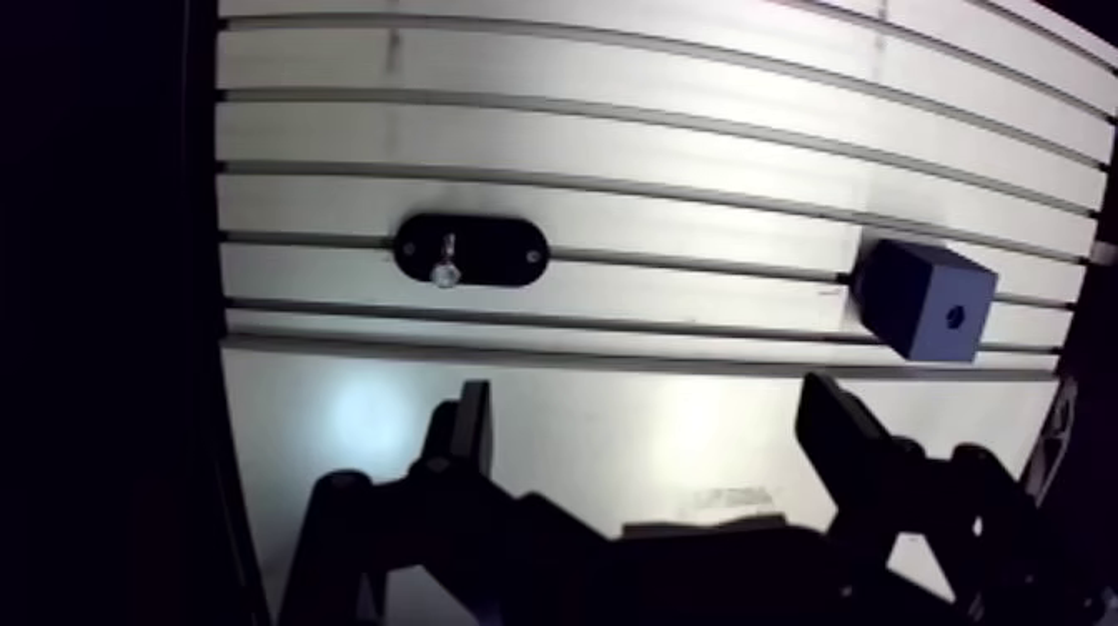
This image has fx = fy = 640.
How far would I have to move to get from the black oval holder located at (473, 250) to the dark blue cube located at (927, 300) in a straight line? 32.3 cm.
Grasp planning: width of the black oval holder located at (473, 250)? 4.7 cm.
How far is the black oval holder located at (473, 250) from me, looking through this camera? 41.9 cm.
how long the black oval holder located at (473, 250) is? 10.5 cm.
